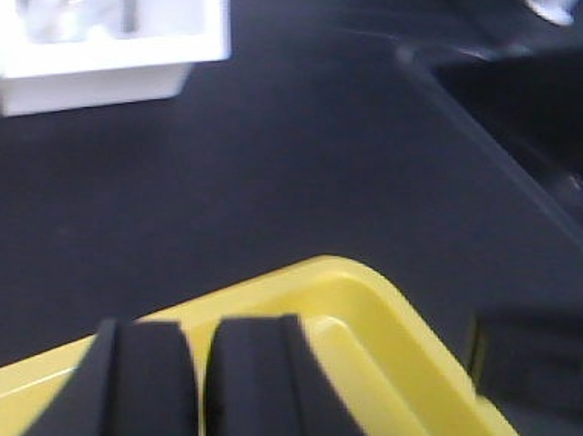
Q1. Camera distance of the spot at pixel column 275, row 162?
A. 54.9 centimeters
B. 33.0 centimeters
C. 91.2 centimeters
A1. A. 54.9 centimeters

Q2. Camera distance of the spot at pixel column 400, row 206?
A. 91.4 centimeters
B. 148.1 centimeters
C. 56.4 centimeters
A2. C. 56.4 centimeters

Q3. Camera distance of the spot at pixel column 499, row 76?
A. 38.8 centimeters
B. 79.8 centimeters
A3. B. 79.8 centimeters

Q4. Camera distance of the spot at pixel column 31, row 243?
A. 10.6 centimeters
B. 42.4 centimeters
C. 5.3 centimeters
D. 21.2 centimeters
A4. B. 42.4 centimeters

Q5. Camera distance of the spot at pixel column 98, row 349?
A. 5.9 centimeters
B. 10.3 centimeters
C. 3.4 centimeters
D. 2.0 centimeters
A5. B. 10.3 centimeters

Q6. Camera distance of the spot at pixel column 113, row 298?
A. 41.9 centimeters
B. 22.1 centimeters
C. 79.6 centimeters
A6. A. 41.9 centimeters

